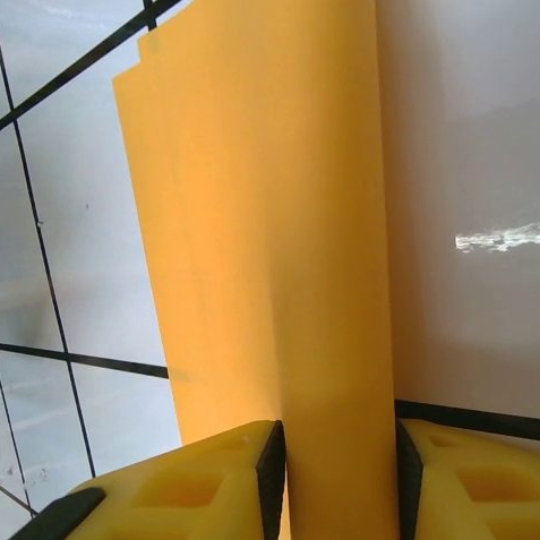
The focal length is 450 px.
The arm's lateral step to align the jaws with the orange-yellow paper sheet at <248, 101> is 20 millimetres to the left.
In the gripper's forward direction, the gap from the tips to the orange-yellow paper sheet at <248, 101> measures 35 millimetres.
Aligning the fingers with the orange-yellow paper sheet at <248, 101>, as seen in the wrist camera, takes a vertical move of 63 millimetres up.
